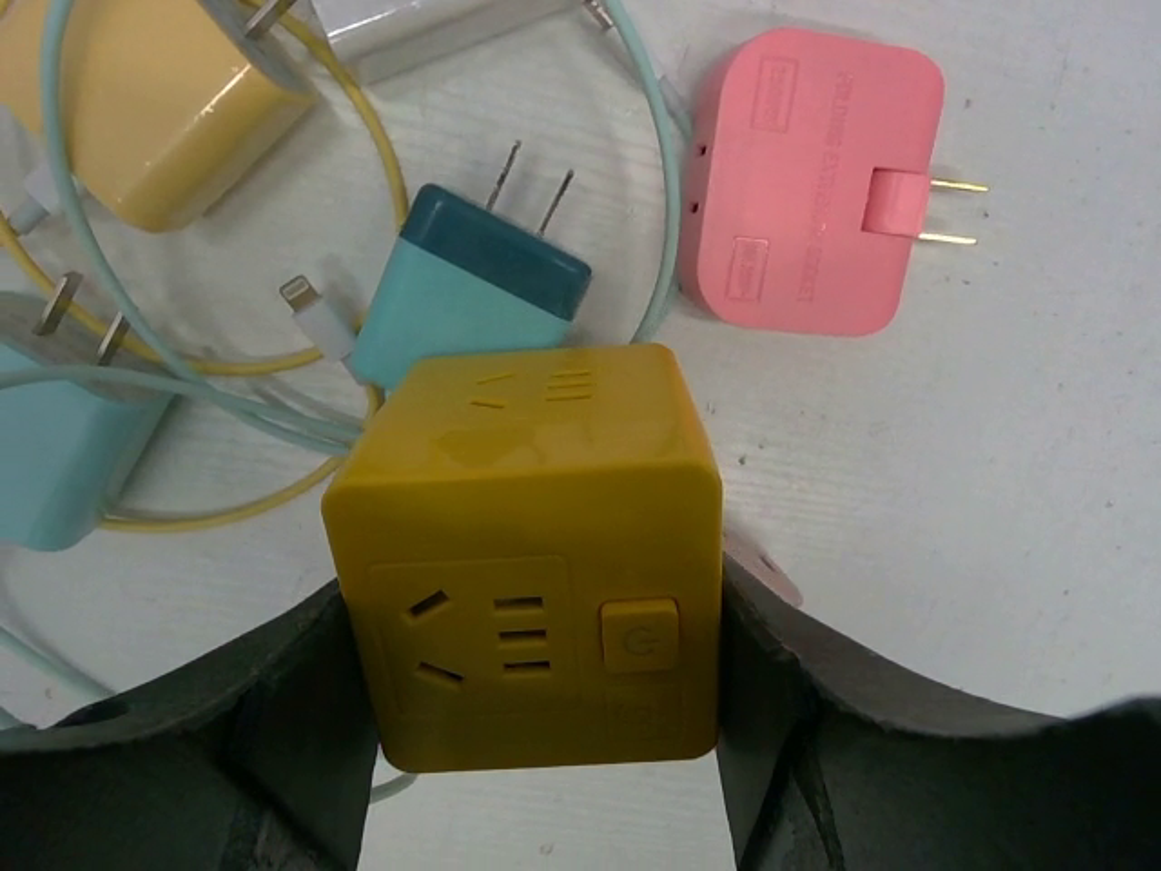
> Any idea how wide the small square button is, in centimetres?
1 centimeter
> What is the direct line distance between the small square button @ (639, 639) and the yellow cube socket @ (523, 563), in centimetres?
2 centimeters
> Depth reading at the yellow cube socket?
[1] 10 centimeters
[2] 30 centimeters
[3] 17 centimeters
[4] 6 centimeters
[1] 10 centimeters
